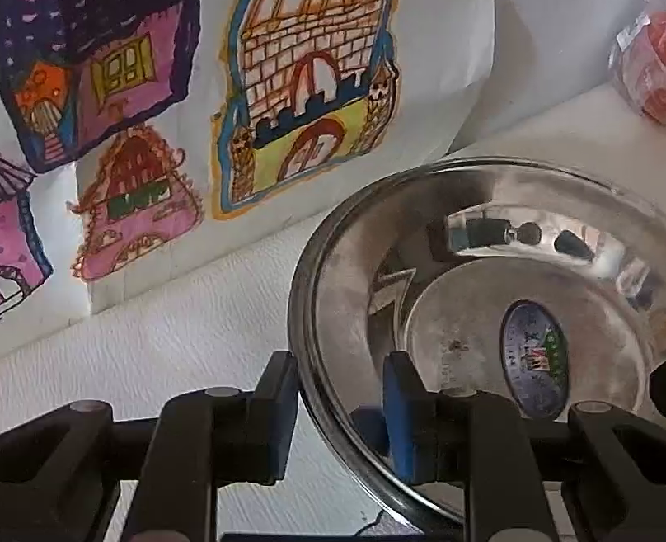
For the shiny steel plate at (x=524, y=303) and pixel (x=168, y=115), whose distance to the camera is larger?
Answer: The shiny steel plate at (x=524, y=303).
